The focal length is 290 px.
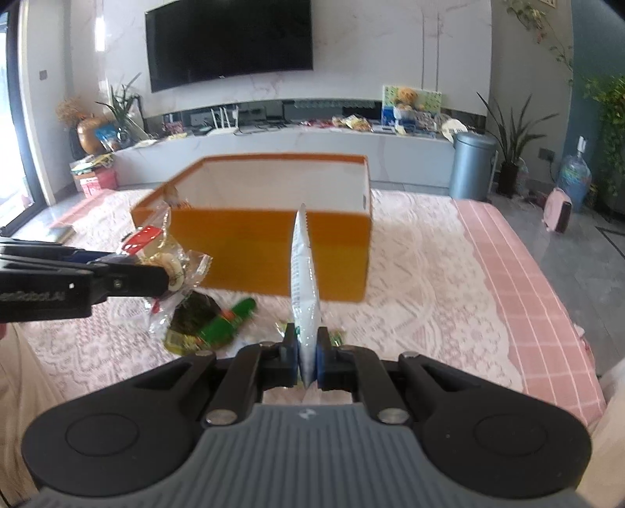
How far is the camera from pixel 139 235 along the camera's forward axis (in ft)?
0.55

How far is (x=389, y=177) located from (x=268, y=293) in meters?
1.58

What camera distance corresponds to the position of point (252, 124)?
1.85m

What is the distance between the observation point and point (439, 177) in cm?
164.9

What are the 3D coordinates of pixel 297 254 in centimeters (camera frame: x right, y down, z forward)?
(-0.6, -0.4, 13.8)

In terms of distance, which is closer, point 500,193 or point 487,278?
point 487,278

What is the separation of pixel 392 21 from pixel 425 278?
5.985 feet

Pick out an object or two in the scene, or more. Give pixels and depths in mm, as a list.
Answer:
- pink checked cloth [539, 297]: 334 mm
- thin white snack packet [304, 274]: 133 mm
- green sausage stick [231, 319]: 305 mm
- dark packet [193, 313]: 307 mm

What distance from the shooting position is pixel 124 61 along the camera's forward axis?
156.0 cm

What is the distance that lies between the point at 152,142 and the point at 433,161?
77.07 inches

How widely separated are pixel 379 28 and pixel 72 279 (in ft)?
6.60

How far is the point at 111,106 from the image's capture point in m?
1.76

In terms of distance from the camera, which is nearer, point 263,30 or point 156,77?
point 263,30

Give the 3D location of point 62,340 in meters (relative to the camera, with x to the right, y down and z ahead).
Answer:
(-0.343, 0.106, 0.288)

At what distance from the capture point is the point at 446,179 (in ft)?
5.39

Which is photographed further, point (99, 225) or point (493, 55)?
point (493, 55)

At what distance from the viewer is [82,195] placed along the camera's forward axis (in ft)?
6.47

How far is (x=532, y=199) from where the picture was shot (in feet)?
5.20
